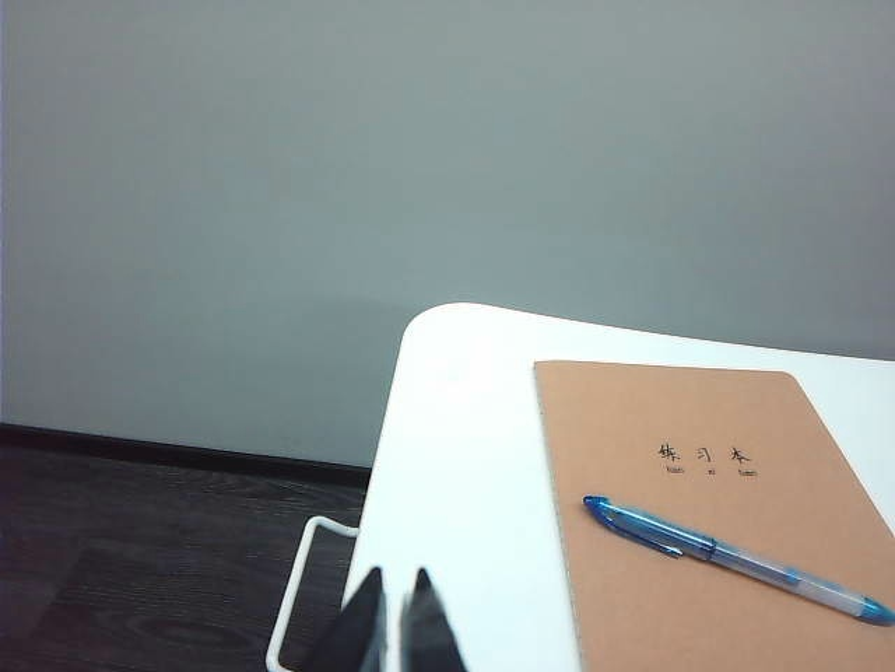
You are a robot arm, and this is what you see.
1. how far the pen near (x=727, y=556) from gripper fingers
roughly 0.271 metres
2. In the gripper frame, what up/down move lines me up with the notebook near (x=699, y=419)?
down: 0.160 metres
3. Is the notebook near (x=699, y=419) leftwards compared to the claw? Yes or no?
no
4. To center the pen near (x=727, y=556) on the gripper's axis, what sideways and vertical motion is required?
right: 0.140 metres / down: 0.168 metres
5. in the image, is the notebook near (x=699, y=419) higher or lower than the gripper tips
higher
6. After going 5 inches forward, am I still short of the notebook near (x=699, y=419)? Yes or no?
yes
